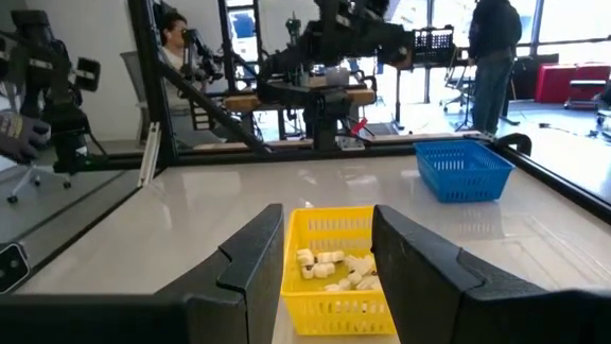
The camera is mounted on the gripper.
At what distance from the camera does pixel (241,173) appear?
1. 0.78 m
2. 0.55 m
1.
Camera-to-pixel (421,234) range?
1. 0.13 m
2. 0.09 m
2.
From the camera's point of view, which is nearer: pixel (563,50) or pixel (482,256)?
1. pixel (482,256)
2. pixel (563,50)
1.
